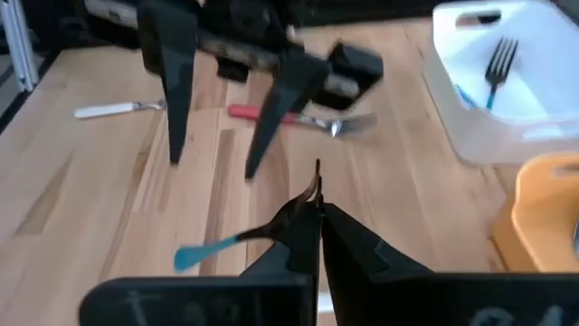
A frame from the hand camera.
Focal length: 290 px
### Please report the distance between the lens and the surface at (439, 128).
~35.6cm

### Let me know the depth of the surface at (384, 131).
~35.9cm

### Find the distance between the surface at (536, 91) and the camera.
~35.9cm

### In this picture, how far from the camera is the surface at (429, 239)?
~27.9cm

